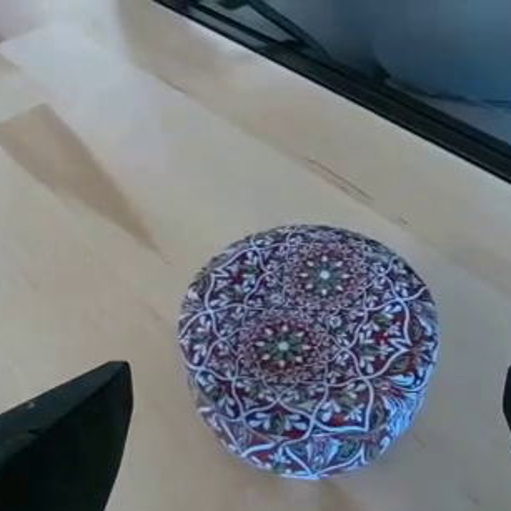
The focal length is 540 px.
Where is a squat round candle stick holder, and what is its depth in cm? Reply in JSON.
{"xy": [310, 317], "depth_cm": 15.2}
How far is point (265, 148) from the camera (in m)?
0.26
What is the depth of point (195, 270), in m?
0.21
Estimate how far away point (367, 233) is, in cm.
22.3
